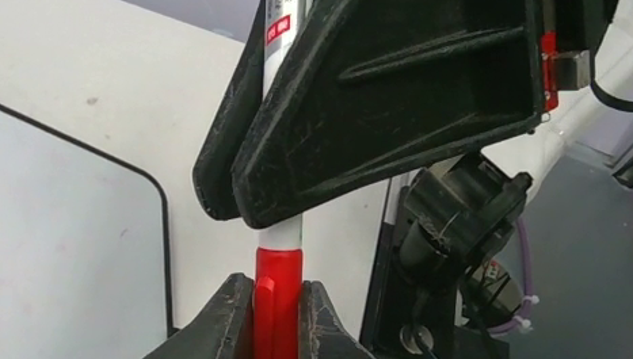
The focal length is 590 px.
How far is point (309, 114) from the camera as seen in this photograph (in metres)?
0.124

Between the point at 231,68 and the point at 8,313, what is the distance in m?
0.421

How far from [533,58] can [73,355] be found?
0.317 metres

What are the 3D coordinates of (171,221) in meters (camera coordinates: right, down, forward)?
(-0.130, 0.038, 0.520)

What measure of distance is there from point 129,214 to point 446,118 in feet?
1.167

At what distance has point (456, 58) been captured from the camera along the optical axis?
14.6cm

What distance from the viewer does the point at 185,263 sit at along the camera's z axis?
0.494m

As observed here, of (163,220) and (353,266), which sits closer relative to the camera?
(163,220)

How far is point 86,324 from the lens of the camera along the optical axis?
14.43 inches

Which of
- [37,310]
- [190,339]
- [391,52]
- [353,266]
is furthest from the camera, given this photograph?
[353,266]

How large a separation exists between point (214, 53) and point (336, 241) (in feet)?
0.946

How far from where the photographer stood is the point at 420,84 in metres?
0.141

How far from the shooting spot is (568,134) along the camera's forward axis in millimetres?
445

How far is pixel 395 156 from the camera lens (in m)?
0.139

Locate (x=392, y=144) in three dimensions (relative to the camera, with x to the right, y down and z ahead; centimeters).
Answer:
(1.8, -0.8, 13.9)

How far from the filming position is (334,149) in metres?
0.129

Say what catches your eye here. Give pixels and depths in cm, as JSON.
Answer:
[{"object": "red cap", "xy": [275, 343], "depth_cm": 12.7}]

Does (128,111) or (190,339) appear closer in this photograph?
(190,339)
